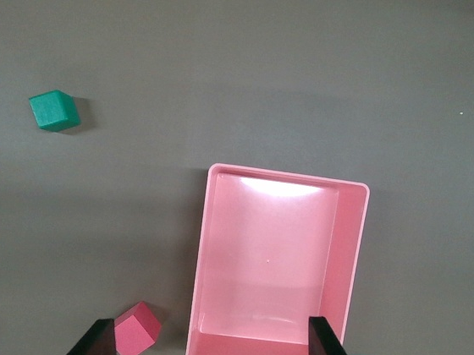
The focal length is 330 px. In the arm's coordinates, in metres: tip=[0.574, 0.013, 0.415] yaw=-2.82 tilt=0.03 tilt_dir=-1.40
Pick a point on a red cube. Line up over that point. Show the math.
Red cube: at (136, 330)
Spot straight below the gripper: (224, 218)
Gap right in the picture ≈ -0.144 m
Gap up in the picture ≈ -0.174 m
Picture right, in the arm's axes = (cos(yaw), sin(yaw)) = (cos(-2.82), sin(-2.82)) = (-0.949, -0.316)
Picture up, in the arm's axes = (-sin(yaw), cos(yaw)) = (0.316, -0.949)
Move = gap right × picture right + gap up × picture up = -0.144 × (-0.949, -0.316) + (-0.174) × (0.316, -0.949) = (0.082, 0.211) m
Goal = tip + move = (0.574, 0.013) + (0.082, 0.211) = (0.656, 0.224) m
Length of the move = √(0.082² + 0.211²) = 0.226 m
Lined up to begin with (within 0.02 m)? 0.226 ≥ 0.02, so no
